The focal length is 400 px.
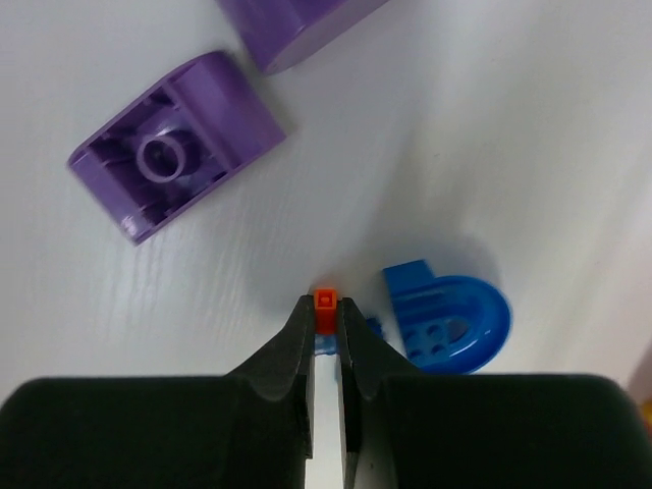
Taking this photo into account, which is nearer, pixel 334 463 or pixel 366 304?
pixel 366 304

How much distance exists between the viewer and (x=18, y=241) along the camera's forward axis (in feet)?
0.471

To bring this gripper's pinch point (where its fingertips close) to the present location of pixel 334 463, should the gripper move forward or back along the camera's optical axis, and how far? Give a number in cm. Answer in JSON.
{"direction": "forward", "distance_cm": 2.7}

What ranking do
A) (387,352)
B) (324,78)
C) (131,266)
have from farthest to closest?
(131,266), (324,78), (387,352)

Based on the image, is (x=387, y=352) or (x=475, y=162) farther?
(x=475, y=162)

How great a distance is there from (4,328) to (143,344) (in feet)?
0.177

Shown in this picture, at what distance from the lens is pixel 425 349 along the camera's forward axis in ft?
0.460

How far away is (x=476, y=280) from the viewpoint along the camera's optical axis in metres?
0.132

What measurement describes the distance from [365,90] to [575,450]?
118 mm

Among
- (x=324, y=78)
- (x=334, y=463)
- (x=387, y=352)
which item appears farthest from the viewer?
(x=334, y=463)

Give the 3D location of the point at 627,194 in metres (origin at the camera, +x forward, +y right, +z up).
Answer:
(0.138, 0.102, 0.019)

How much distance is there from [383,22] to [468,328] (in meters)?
0.104

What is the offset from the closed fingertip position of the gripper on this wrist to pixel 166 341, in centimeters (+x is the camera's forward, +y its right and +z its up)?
(0.8, -6.3, -1.5)

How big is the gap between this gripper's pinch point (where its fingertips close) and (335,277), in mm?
12

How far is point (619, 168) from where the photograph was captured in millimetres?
135

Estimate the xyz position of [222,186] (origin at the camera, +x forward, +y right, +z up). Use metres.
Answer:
(0.137, -0.038, 0.021)

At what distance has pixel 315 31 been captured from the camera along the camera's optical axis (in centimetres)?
9.7

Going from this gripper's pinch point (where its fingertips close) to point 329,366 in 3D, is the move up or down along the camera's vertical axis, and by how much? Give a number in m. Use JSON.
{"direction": "down", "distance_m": 0.025}

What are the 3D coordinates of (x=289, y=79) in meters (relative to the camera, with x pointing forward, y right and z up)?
(0.127, -0.014, 0.054)

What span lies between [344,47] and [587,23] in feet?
0.245

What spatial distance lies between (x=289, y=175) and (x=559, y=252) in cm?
10.1

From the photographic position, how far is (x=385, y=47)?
0.405ft

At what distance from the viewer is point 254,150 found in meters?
0.117

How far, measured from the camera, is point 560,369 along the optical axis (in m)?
0.161

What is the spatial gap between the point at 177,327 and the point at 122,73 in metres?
0.091

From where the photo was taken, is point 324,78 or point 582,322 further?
point 582,322

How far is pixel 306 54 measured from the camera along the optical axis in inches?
4.66
